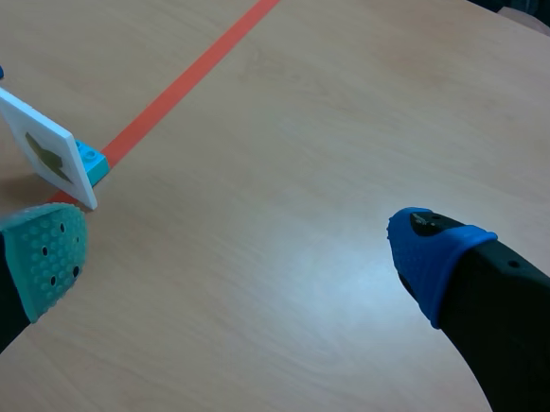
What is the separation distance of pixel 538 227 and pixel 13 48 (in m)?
0.56

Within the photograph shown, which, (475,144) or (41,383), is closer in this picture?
(41,383)

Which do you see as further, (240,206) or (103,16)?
(103,16)

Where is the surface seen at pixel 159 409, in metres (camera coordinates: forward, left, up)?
(0.247, 0.079, -0.139)

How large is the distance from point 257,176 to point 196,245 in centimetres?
8.7

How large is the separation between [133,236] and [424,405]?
261mm

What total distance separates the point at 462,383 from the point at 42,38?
1.692ft

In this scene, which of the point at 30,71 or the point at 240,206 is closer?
the point at 240,206

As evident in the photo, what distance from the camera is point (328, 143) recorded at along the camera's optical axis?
377 millimetres

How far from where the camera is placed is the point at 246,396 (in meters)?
0.26

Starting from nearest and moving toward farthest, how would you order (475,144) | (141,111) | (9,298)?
(9,298), (141,111), (475,144)

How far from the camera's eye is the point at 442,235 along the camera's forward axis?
8.9cm

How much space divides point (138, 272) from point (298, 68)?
281mm

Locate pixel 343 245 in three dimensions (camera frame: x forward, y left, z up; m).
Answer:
(0.324, -0.059, -0.034)

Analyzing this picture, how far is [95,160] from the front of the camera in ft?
1.02

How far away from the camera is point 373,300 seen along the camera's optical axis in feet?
1.00

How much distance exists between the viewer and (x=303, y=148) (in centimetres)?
36.9

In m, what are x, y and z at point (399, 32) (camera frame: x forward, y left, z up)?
(0.477, -0.159, 0.224)

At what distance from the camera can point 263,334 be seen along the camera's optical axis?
281mm

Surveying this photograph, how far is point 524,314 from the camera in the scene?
6.9 cm

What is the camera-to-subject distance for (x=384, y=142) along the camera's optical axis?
1.270 feet

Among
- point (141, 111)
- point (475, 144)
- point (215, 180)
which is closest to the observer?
point (215, 180)

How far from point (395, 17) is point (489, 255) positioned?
1.642 ft
